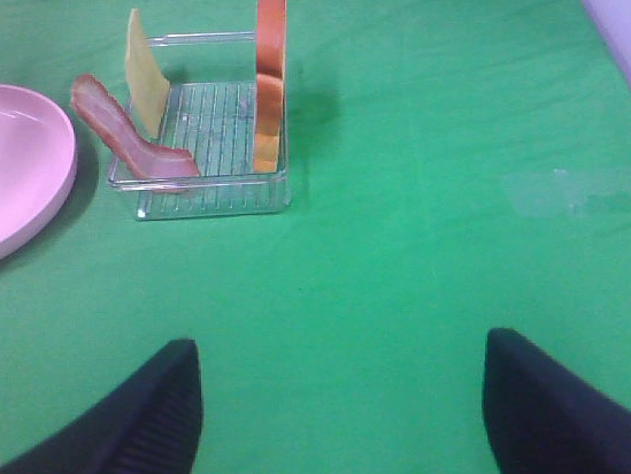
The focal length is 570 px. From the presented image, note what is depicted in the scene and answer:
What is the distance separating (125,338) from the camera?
396 mm

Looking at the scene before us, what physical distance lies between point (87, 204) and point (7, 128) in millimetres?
124

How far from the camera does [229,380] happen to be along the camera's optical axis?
1.230 ft

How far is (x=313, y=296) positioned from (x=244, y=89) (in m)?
0.24

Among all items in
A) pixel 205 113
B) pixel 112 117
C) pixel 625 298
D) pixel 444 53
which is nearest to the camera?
pixel 625 298

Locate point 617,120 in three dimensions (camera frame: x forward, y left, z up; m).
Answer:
(0.513, -0.273, 0.106)

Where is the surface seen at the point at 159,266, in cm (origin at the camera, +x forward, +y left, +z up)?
(43.2, 11.6, -2.2)

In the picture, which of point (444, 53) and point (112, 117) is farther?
point (444, 53)

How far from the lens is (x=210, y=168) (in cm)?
49.3

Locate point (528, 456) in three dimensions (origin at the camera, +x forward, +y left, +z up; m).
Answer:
(0.099, -0.036, -0.037)

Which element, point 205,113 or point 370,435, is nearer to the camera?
point 370,435

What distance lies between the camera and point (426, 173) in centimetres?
48.1

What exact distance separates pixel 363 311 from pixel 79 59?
1.331 feet

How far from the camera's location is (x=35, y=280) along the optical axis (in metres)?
0.43

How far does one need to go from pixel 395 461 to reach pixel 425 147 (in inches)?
10.58

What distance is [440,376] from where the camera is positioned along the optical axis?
37.0 cm

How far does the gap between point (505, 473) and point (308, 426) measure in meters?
0.26

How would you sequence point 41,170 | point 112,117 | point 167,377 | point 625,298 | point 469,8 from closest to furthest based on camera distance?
point 167,377 → point 625,298 → point 112,117 → point 41,170 → point 469,8

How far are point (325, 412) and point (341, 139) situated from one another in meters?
0.25

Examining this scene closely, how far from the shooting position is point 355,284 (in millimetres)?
415

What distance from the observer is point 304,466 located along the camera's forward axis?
340 mm

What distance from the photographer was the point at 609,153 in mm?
488

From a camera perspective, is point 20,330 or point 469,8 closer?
point 20,330
